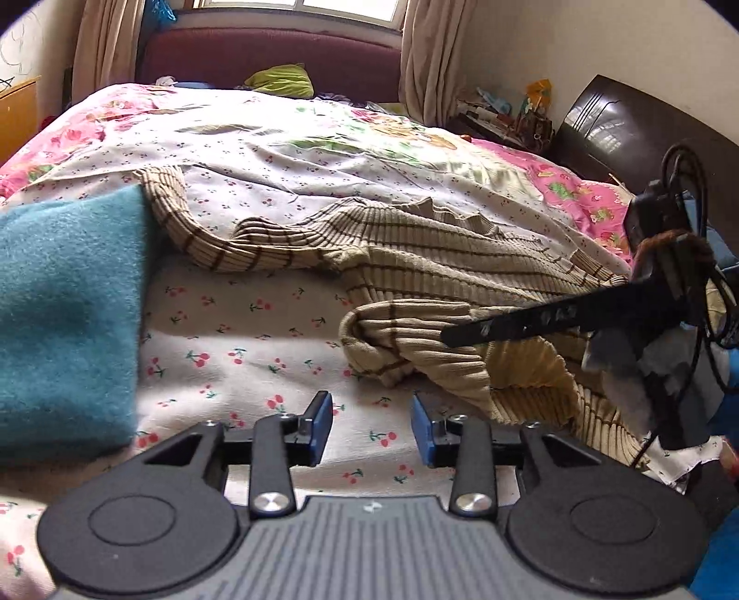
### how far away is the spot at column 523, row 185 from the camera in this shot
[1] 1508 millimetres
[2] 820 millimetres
2

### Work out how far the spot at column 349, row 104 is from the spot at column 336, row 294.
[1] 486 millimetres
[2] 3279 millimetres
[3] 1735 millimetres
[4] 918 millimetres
3

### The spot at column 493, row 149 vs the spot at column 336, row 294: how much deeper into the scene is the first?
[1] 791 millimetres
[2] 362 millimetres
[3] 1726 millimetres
1

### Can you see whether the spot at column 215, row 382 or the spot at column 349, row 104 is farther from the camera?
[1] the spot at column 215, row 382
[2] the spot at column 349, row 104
2

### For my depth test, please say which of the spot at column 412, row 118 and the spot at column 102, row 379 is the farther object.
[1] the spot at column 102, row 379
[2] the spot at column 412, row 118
2

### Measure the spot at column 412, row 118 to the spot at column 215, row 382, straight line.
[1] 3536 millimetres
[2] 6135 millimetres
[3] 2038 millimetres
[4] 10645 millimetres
3

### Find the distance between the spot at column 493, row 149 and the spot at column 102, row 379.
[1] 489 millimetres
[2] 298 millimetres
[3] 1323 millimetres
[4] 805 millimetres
3

